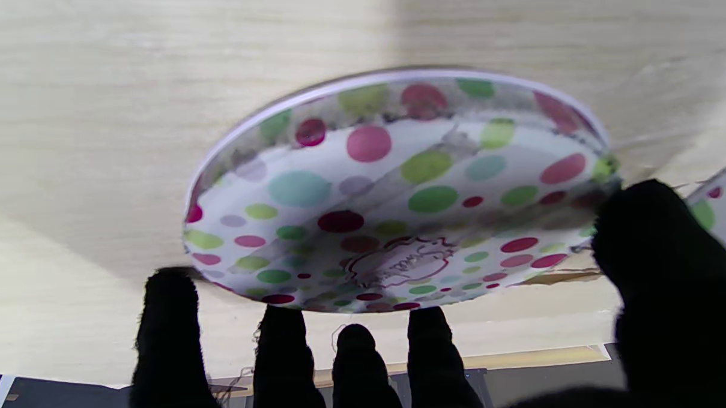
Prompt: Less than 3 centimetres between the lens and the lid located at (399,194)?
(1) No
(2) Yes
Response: 1

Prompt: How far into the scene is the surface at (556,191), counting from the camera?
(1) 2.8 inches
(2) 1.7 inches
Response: 1

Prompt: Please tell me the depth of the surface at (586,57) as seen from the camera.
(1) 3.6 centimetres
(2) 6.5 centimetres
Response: 2

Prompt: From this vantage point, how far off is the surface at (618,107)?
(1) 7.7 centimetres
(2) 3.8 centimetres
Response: 1

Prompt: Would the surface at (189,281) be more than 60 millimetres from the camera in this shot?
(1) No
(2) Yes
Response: 2

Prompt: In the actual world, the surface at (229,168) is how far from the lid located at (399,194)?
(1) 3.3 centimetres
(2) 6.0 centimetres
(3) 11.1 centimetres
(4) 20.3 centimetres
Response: 1

